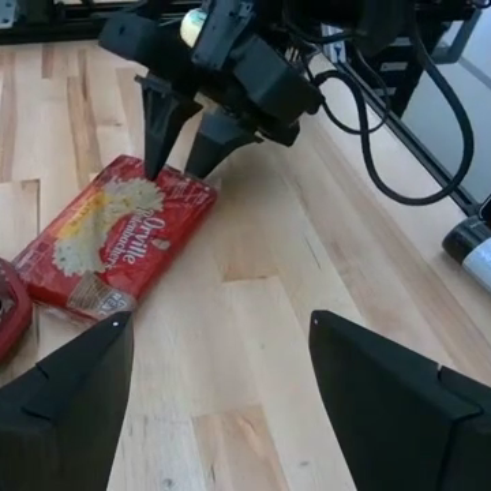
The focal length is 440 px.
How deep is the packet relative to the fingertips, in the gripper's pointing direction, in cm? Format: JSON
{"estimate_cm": 21.0}
